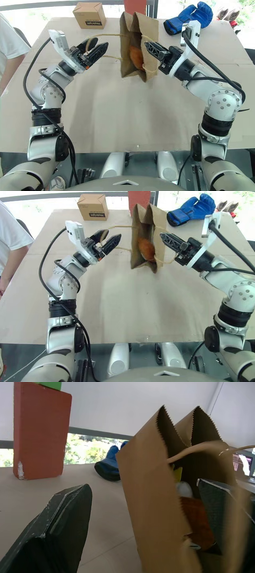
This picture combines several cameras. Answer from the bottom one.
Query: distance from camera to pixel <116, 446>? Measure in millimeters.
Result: About 751 mm.
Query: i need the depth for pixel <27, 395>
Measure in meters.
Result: About 0.342 m.
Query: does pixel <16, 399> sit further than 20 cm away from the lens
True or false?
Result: True.
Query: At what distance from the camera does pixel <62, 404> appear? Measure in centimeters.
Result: About 40.7 cm.
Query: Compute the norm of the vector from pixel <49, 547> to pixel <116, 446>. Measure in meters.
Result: About 0.716 m.
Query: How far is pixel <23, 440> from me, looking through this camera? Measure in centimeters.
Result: About 38.3 cm.
